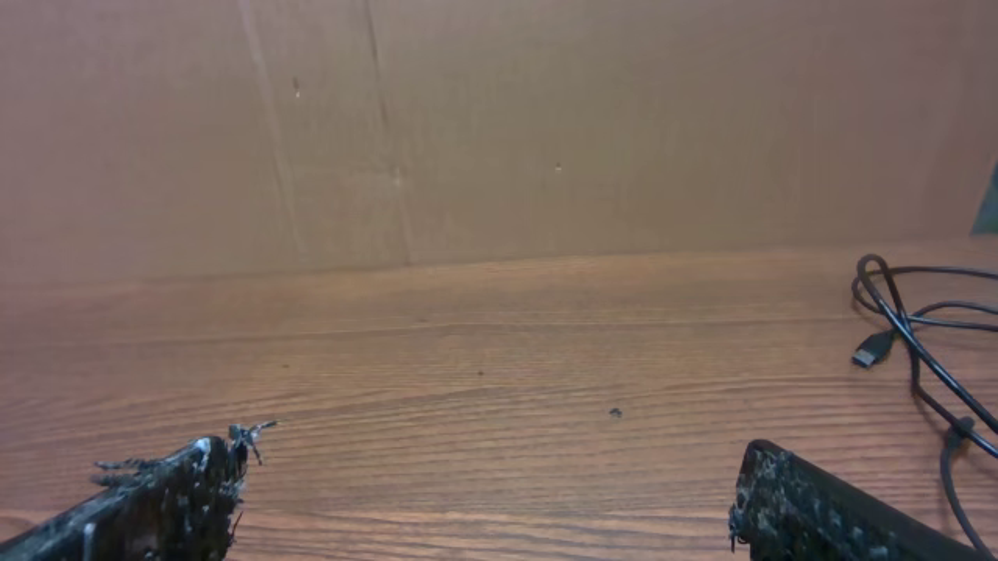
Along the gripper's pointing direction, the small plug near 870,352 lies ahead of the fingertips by 26.8 centimeters.
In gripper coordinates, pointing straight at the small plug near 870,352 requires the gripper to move down.
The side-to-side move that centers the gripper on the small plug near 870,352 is 29.7 centimeters right.
